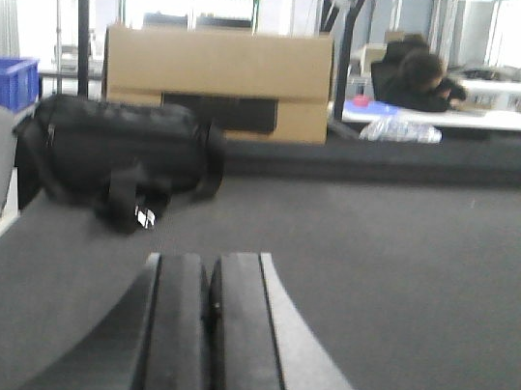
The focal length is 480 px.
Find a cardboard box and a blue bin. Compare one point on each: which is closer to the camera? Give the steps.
Cardboard box: pixel (157, 65), depth: about 93.9 cm
Blue bin: pixel (0, 81), depth: about 146.2 cm
Depths: 93.9 < 146.2
Closer to the camera: cardboard box
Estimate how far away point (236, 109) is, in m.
0.957
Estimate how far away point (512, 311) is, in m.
0.519
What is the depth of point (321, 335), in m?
0.464
